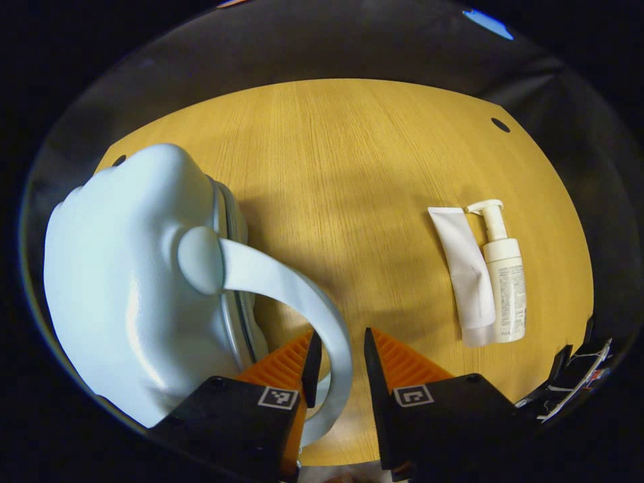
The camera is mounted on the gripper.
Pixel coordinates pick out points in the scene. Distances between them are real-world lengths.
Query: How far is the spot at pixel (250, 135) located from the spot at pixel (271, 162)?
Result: From the spot at pixel (250, 135) to the spot at pixel (271, 162) it is 79 millimeters.
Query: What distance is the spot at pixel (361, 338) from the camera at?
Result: Measured from the camera, the spot at pixel (361, 338) is 175 millimeters away.
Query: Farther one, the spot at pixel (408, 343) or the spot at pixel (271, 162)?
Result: As for the spot at pixel (408, 343) and the spot at pixel (271, 162), the farther away is the spot at pixel (271, 162).
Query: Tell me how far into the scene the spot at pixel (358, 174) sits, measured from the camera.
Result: The spot at pixel (358, 174) sits 232 millimeters from the camera.
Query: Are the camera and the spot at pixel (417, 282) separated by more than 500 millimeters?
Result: No.
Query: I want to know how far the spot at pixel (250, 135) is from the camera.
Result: The estimated depth of the spot at pixel (250, 135) from the camera is 263 millimeters.
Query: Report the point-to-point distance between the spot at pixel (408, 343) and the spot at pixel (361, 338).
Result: Taking depth into account, the spot at pixel (408, 343) and the spot at pixel (361, 338) are 47 millimeters apart.
